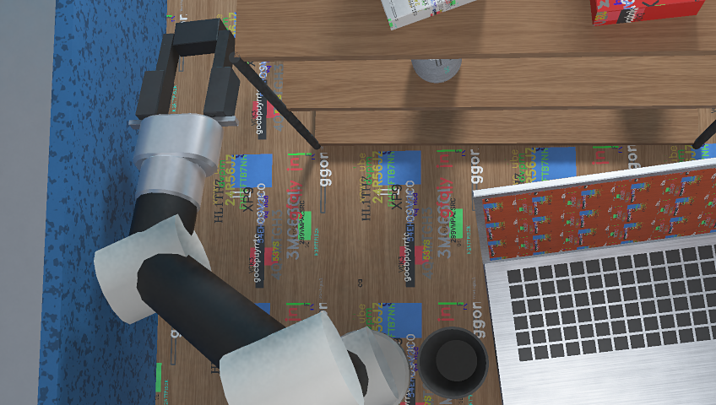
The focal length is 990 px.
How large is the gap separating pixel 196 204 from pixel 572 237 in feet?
1.457

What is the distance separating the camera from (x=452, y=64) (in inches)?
39.66

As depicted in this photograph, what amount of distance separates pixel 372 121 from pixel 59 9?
0.411 m

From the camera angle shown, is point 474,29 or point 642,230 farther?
point 642,230

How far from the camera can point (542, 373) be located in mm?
1195

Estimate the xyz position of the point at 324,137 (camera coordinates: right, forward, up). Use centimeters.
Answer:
(-4.3, 126.9, 8.3)

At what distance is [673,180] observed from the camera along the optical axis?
1047 mm

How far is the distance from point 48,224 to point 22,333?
1.050 metres

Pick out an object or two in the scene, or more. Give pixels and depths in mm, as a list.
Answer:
- laptop (604, 286): 1199 mm
- cup (452, 363): 1219 mm
- block (197, 36): 1101 mm

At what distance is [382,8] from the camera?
0.868 meters

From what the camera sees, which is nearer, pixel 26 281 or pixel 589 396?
pixel 589 396

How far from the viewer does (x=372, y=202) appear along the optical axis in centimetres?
126.4

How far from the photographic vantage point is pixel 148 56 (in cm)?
126.1

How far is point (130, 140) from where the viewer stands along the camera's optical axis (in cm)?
119.5

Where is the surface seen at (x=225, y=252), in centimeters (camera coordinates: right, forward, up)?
(-17.0, 128.1, -6.5)

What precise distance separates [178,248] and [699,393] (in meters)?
0.637

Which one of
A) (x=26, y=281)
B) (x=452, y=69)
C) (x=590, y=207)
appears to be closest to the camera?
(x=452, y=69)

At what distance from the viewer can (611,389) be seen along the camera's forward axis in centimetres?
118.1
